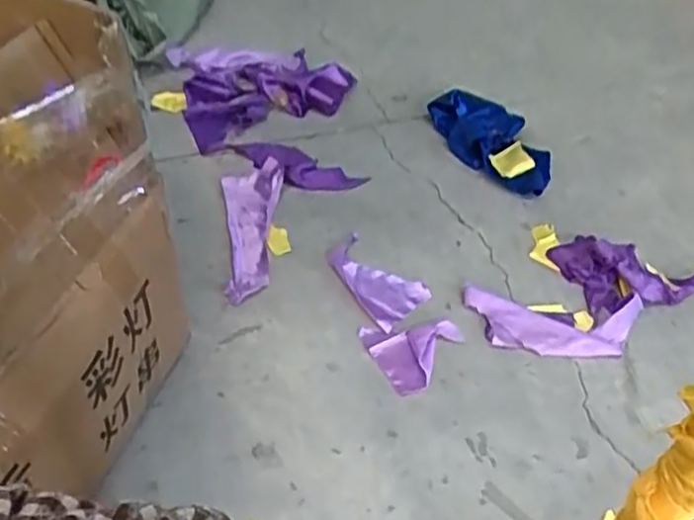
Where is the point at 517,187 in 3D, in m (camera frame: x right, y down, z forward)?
(0.335, -0.143, 1.398)

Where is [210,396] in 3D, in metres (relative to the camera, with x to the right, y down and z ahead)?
(-0.206, 0.206, 1.070)

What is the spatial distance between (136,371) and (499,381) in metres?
0.54

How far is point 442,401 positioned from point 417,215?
36.9 cm

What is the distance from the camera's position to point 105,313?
2.689 ft

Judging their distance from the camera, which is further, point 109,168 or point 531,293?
point 531,293

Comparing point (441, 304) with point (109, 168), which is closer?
point (109, 168)

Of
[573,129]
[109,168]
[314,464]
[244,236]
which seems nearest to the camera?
[109,168]

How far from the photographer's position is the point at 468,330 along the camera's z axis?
115.8 centimetres

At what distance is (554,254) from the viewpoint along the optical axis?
1300mm

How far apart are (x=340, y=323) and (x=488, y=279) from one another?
0.28 m

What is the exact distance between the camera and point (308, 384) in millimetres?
1102

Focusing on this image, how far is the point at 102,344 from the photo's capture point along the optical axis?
81.4 cm

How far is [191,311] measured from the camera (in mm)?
1208

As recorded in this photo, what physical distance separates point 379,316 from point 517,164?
463 mm

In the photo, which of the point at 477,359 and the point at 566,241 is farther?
the point at 566,241

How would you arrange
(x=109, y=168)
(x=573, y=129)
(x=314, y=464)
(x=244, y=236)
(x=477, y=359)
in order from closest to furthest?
1. (x=109, y=168)
2. (x=314, y=464)
3. (x=477, y=359)
4. (x=244, y=236)
5. (x=573, y=129)

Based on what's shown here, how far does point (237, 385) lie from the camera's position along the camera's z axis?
42.76 inches

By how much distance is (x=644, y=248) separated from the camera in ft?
4.47

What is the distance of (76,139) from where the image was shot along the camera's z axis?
826 mm

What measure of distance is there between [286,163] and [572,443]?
2.377 ft

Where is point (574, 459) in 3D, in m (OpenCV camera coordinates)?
(0.331, 0.289, 1.034)

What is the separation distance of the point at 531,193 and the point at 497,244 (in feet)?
0.48
